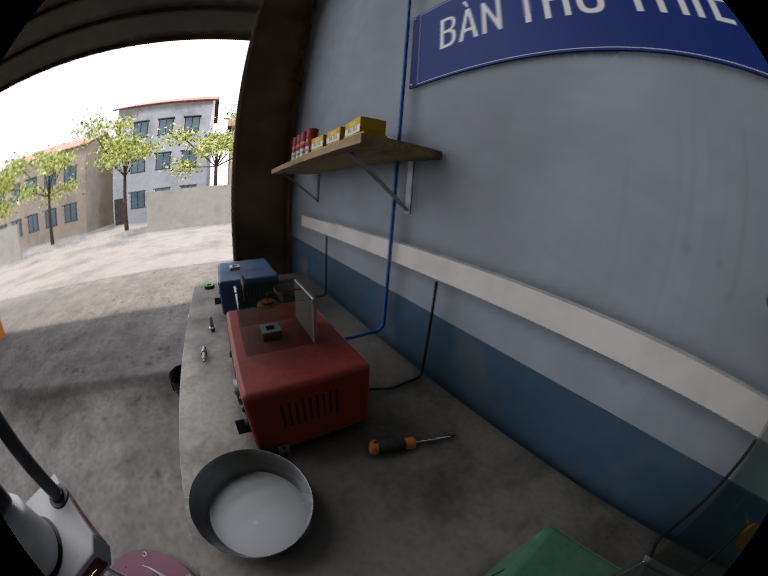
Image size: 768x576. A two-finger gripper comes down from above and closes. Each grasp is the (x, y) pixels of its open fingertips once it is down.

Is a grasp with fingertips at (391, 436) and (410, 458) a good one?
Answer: Yes

